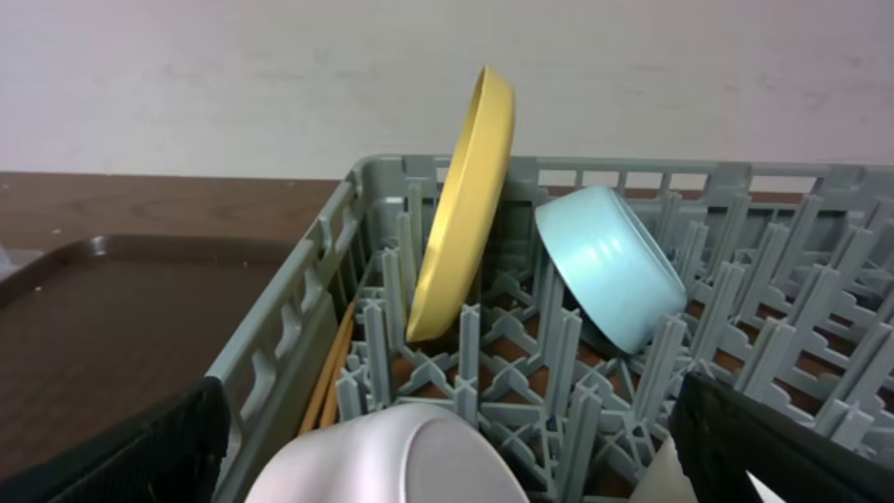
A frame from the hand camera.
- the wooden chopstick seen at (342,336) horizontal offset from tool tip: 7.4 centimeters to the left
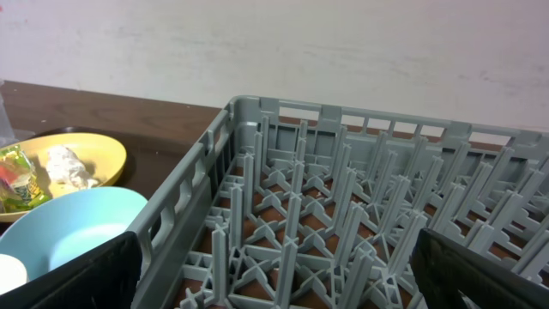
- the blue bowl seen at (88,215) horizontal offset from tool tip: 19.4 centimeters to the left
